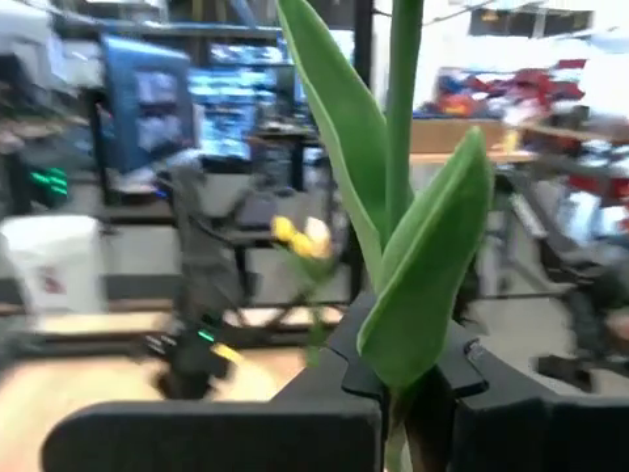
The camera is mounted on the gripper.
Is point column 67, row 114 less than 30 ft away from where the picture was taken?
yes
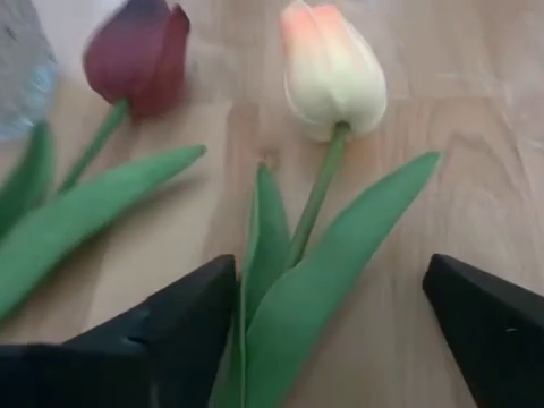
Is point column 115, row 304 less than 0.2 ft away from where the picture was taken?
no
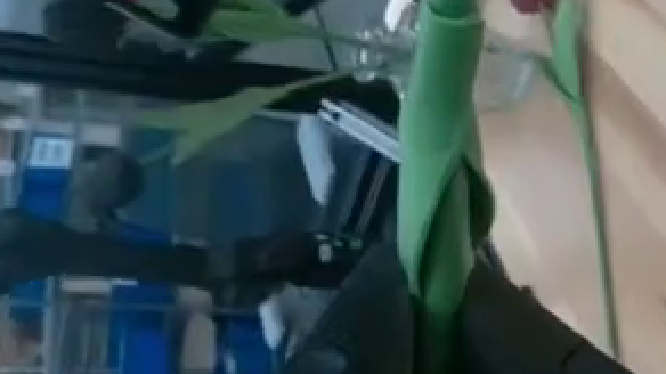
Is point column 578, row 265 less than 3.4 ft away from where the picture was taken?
yes
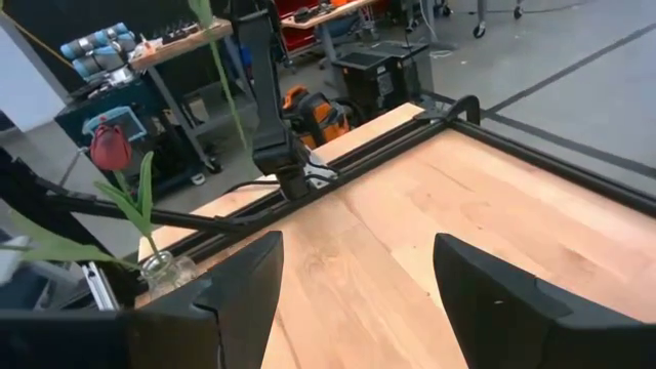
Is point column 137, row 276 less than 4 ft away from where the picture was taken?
yes
